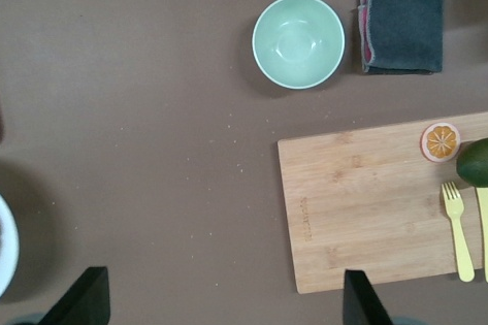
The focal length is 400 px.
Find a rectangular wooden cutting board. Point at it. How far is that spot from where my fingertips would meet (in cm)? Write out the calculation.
Where the fingertips would meet: at (230, 279), depth ≈ 16.4 cm
Rectangular wooden cutting board: at (364, 206), depth ≈ 59.0 cm
Ahead = object depth - fingertip depth = 59.0 - 16.4 = 42.6 cm
Right of the fingertips ≈ 17.1 cm
Down from the fingertips ≈ 4.9 cm
Straight-line distance = sqrt(ahead^2 + right^2 + down^2) = sqrt(42.6^2 + 17.1^2 + 4.9^2) = 46.2 cm
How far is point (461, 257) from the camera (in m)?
0.597
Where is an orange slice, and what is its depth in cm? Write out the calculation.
Location: (441, 139)
Opposite edges: (421, 142), (460, 142)
Size in pixels = 460 - 421 = 39 px
Actual size ≈ 5.7 cm
Depth = focal length * actual size / size in pixels = 400 * 5.7 / 39 = 58.5 cm
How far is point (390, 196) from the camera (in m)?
0.588
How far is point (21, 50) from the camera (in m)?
0.570
